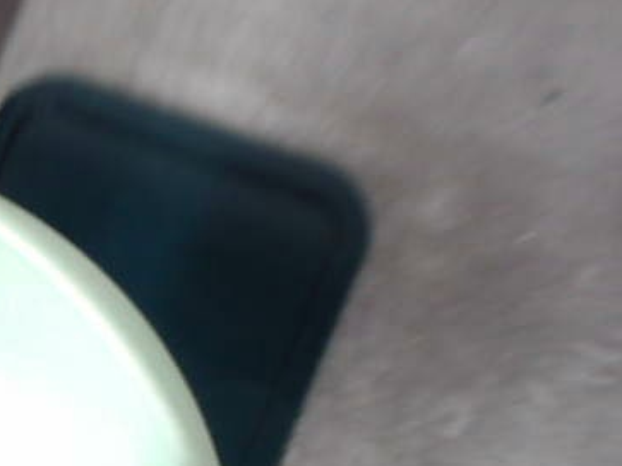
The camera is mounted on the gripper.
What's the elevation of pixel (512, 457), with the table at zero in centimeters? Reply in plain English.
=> It's 0 centimeters up.
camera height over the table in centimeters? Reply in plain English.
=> It's 29 centimeters up.
